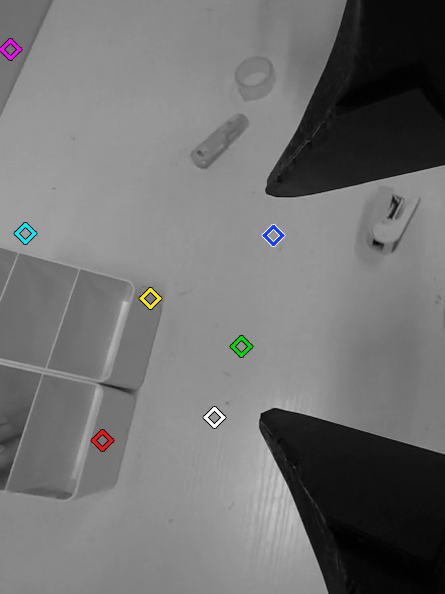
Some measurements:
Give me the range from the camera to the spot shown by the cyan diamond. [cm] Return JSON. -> {"estimate_cm": 50.6}
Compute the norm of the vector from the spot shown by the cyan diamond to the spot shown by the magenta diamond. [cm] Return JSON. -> {"estimate_cm": 32.1}
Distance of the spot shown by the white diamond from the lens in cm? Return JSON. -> {"estimate_cm": 38.0}
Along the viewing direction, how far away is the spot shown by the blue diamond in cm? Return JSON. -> {"estimate_cm": 42.9}
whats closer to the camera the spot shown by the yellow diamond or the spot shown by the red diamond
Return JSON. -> {"estimate": "spot shown by the red diamond"}
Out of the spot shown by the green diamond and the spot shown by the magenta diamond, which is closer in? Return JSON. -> {"estimate": "spot shown by the green diamond"}
